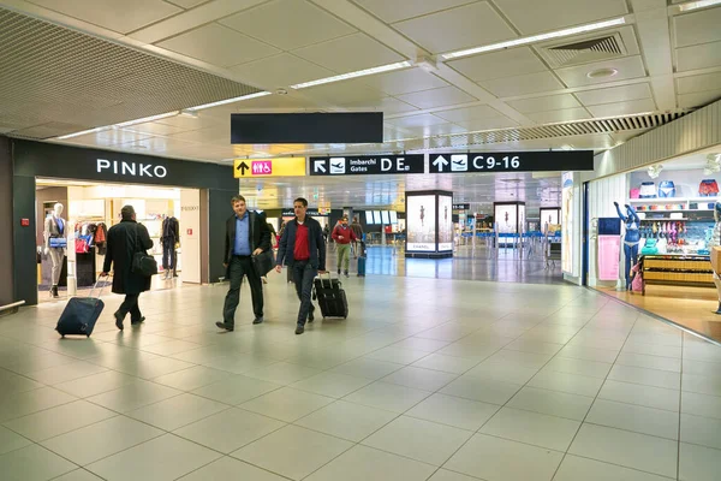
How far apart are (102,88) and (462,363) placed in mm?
4843

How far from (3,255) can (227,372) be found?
20.4 feet

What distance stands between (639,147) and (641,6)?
5391 mm

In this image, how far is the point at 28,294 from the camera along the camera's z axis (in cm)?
847

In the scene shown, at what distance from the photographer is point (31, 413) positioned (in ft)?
11.1

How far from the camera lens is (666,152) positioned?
7176 mm

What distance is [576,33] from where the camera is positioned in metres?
4.03

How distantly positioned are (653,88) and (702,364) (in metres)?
3.08

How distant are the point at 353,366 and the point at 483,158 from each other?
5416mm

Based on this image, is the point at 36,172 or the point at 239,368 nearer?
the point at 239,368

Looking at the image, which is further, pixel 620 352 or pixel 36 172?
pixel 36 172

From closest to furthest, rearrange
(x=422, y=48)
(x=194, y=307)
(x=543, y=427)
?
(x=543, y=427)
(x=422, y=48)
(x=194, y=307)

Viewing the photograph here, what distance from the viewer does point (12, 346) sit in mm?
5391

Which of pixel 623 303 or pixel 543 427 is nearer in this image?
pixel 543 427

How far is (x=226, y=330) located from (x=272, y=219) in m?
44.8

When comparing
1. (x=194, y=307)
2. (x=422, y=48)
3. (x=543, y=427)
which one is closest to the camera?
(x=543, y=427)

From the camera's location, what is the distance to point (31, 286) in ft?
28.0

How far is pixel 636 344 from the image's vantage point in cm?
541

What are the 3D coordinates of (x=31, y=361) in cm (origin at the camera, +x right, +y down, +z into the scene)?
(-321, 118, 477)

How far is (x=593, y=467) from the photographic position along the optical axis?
2613 millimetres

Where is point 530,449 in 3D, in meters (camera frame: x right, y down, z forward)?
(0.99, 1.21, 2.82)

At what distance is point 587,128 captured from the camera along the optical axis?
25.7 feet

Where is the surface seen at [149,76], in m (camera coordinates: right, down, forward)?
(-2.19, -1.70, 5.06)
